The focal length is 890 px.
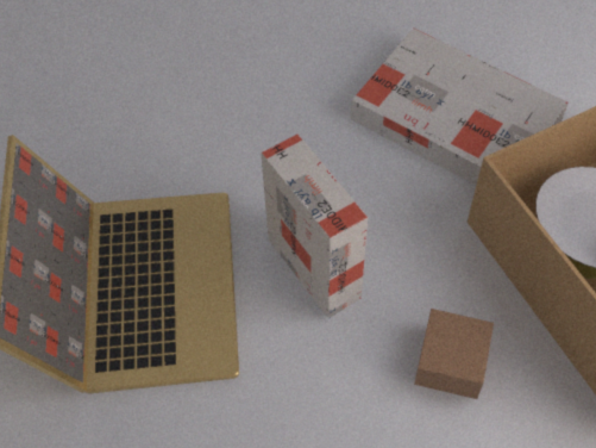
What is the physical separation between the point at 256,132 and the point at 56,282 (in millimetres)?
429

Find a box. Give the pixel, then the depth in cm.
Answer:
(314, 224), 115.6 cm

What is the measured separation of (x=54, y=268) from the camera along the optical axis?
4.154ft

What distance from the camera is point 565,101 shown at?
146.7 cm

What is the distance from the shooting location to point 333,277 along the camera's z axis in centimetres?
121.9

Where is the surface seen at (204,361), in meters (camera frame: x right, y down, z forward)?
(-0.132, 0.193, 1.271)

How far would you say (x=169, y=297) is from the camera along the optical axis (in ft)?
4.353

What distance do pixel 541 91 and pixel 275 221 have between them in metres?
0.524

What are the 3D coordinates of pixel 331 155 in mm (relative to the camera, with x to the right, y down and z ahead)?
(55, -113, 1479)

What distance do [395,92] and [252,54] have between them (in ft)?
0.930

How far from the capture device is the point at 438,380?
4.015 feet

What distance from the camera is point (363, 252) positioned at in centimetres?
121.6

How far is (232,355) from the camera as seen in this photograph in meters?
1.275

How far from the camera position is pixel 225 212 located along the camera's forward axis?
1.407 metres

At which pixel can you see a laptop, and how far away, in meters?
[112,282], 1.342 meters

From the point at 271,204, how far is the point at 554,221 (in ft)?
1.365
